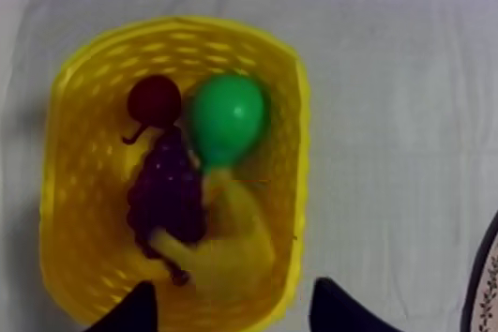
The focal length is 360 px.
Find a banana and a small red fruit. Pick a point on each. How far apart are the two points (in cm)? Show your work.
Banana: pixel (235, 254), depth: about 28.9 cm
Small red fruit: pixel (155, 98), depth: about 30.0 cm
Difference across the image: about 14.7 cm
Depth difference = 30.0 - 28.9 = 1.1 cm
Total distance = sqrt(difference across the image^2 + depth difference^2) = sqrt(14.7^2 + 1.1^2) = 14.7 cm
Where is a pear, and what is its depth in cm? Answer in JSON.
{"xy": [231, 113], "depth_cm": 27.6}
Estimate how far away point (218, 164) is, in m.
0.30
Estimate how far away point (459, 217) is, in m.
0.32
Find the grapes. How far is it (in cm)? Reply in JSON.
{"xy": [166, 192], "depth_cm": 30.3}
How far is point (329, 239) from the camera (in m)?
0.33
